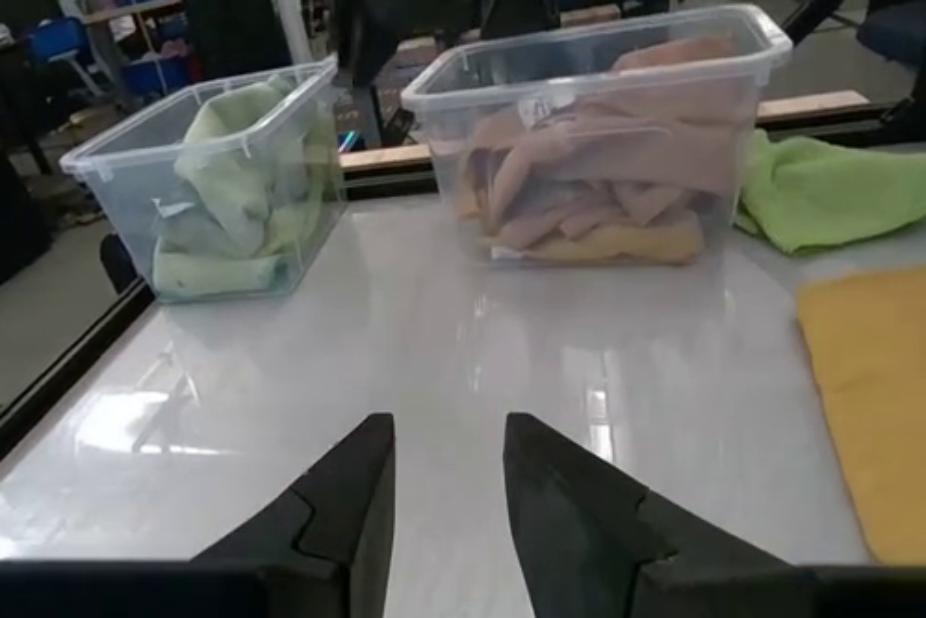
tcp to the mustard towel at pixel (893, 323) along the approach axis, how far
Something like 0.213 metres.
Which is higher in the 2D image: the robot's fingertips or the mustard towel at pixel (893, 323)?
The mustard towel at pixel (893, 323) is higher in the 2D image.
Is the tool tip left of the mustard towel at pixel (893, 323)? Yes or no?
Yes.
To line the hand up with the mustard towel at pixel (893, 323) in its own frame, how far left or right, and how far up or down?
Go 0.257 metres right and 0.047 metres down.
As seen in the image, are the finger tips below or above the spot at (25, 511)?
The finger tips appear above the spot at (25, 511) in the image.
